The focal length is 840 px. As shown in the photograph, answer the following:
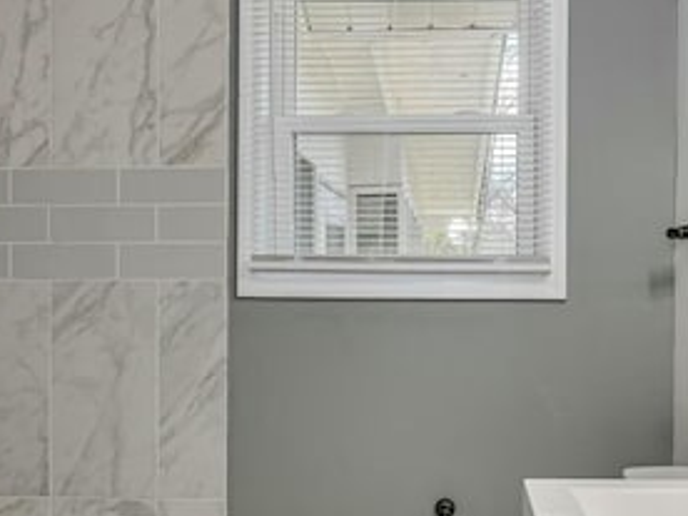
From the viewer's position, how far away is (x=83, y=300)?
2.50m

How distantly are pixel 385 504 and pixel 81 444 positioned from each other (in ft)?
2.96

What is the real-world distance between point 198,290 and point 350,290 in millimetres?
441

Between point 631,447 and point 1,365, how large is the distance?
72.2 inches

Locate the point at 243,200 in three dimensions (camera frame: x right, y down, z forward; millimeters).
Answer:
(-284, -166, 2438)

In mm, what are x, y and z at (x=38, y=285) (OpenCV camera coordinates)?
(-882, 79, 2521)

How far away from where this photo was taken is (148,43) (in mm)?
2470

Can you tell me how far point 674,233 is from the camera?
2.12 metres

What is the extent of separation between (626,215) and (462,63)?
0.64 meters

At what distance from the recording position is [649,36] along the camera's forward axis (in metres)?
2.29

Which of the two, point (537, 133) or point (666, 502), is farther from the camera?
point (537, 133)

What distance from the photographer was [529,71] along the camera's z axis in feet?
7.68

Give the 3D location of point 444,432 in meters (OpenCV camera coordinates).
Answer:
(0.29, 0.50, 2.37)

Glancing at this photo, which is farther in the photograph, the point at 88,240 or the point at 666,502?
the point at 88,240

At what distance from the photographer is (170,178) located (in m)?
2.46

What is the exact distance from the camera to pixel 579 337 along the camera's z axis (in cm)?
231

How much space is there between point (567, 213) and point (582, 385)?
1.60 ft

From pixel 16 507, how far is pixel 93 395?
15.9 inches

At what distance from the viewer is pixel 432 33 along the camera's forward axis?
7.80ft

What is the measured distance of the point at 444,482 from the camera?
7.75 ft
